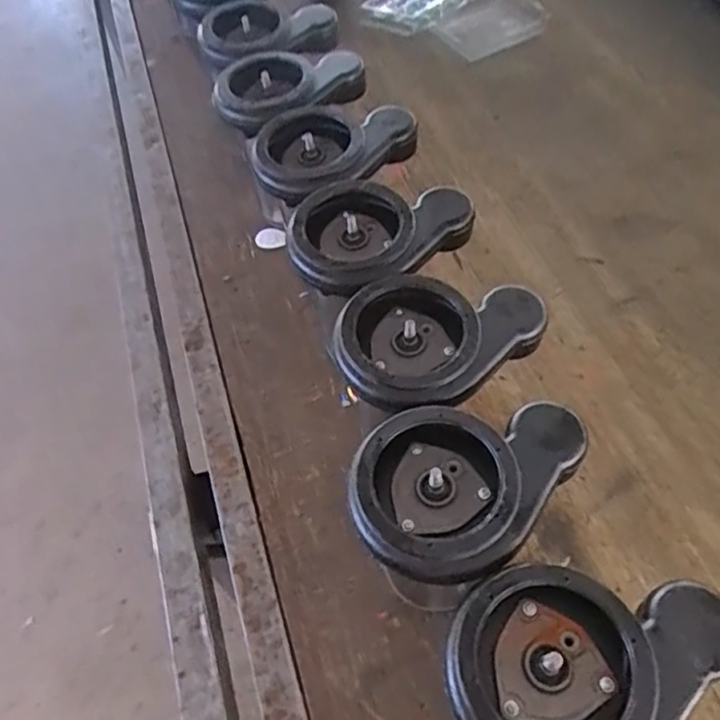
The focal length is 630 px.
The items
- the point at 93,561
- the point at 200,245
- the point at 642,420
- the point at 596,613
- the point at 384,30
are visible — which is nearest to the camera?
the point at 596,613

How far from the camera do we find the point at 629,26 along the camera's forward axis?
3.500 ft

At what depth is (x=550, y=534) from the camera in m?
0.58

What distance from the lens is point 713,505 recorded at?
590 mm

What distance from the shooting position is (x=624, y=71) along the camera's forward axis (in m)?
1.02

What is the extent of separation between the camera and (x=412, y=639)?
538 mm

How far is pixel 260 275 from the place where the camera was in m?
0.80

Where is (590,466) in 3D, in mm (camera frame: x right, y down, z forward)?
(224, 103, 611)

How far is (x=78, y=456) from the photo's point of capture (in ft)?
5.20

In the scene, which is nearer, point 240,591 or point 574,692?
point 574,692

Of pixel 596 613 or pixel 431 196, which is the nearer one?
pixel 596 613

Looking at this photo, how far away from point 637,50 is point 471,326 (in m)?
0.81

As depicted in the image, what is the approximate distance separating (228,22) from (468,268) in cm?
47.5

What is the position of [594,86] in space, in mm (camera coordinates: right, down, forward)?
(373, -434, 998)

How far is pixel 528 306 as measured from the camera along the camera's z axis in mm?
506

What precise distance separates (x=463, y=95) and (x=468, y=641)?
85.3cm

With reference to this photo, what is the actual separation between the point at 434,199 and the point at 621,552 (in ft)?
1.21

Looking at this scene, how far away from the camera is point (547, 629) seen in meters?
0.39

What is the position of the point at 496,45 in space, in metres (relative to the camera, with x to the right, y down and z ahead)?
(0.234, -0.538, 1.074)

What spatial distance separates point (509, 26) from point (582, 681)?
3.504ft

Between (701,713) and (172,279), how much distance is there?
28.28 inches

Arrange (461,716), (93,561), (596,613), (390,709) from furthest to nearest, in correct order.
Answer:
(93,561) > (390,709) > (596,613) > (461,716)
